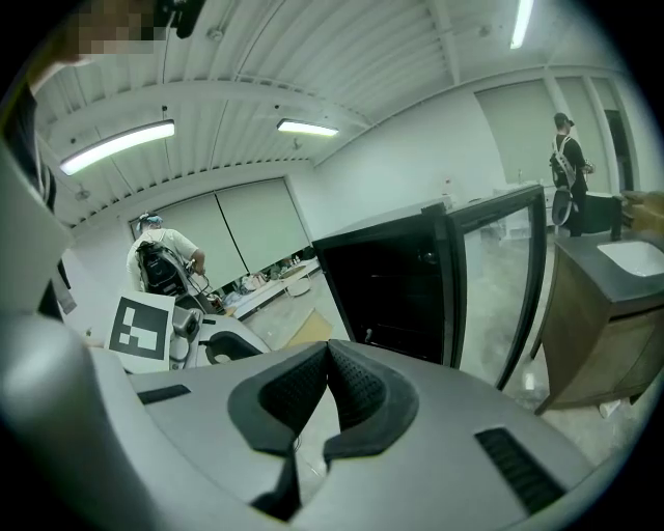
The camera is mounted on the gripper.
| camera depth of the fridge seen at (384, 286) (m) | 0.51 |
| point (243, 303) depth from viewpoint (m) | 2.80 |
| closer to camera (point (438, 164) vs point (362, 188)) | point (438, 164) |
